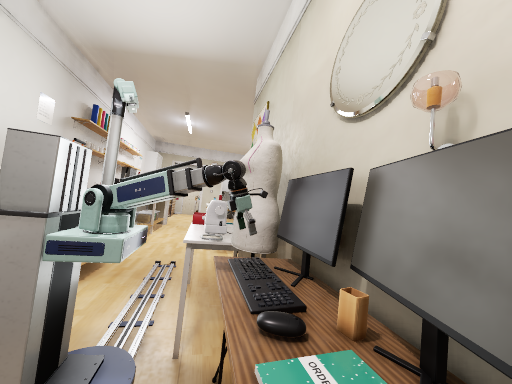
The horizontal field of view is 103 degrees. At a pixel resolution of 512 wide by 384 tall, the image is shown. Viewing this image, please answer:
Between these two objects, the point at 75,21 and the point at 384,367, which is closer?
the point at 384,367

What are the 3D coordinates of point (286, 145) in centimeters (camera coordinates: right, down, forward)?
(21.0, -32.0, 140.9)

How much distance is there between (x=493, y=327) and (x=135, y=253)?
12.688 feet

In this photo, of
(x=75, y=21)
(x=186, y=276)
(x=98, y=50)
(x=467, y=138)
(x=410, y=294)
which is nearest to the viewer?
(x=410, y=294)

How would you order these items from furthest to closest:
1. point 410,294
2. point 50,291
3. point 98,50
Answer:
point 98,50, point 50,291, point 410,294

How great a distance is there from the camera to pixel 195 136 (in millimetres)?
5692

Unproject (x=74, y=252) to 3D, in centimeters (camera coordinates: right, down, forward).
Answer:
(-62.0, 20.7, 69.9)

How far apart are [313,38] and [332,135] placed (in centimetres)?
71.3

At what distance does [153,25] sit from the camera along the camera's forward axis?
2.045m

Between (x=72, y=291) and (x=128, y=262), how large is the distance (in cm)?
228.4

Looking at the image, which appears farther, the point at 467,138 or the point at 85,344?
the point at 85,344

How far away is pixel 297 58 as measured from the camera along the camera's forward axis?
4.590 ft

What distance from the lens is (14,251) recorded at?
65.8 centimetres

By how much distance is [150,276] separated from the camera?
2379 millimetres

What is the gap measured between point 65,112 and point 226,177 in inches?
115.06

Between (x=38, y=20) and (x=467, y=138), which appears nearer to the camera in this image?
(x=467, y=138)

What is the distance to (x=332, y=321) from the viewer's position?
20.47 inches

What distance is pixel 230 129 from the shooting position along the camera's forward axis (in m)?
4.825

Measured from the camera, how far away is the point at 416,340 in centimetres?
47.0

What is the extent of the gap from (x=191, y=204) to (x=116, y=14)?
9520mm

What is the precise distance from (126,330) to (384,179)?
6.047ft

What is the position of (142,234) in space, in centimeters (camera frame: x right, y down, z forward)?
(-54.1, 20.2, 97.4)

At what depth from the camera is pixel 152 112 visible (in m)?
4.295
